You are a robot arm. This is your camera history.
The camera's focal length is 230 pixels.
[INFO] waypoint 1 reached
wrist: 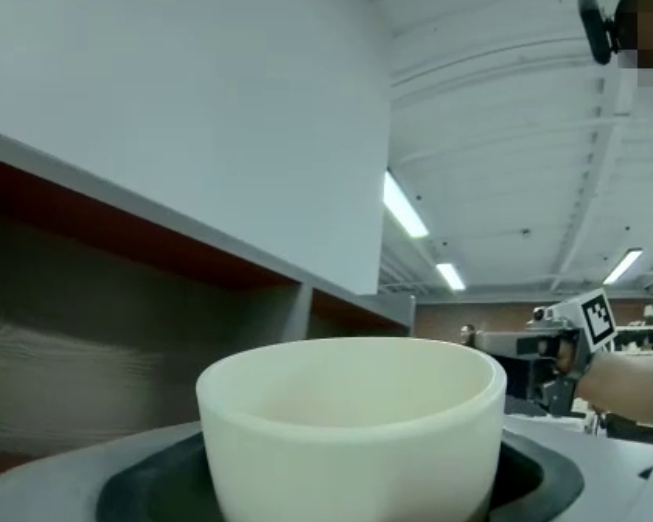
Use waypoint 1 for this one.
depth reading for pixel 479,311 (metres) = 4.24
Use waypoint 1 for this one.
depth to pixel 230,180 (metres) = 0.31
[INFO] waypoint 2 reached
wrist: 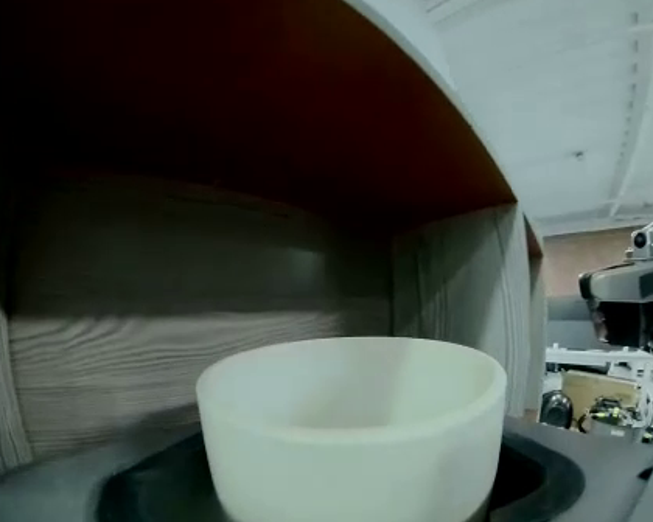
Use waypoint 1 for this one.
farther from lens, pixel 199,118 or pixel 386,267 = pixel 386,267
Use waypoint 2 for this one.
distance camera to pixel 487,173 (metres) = 0.12
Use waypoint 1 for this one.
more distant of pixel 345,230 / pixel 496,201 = pixel 496,201
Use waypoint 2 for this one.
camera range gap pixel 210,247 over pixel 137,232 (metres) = 0.03
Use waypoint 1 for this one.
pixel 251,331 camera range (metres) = 0.23
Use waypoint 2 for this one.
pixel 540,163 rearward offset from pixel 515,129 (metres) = 0.39
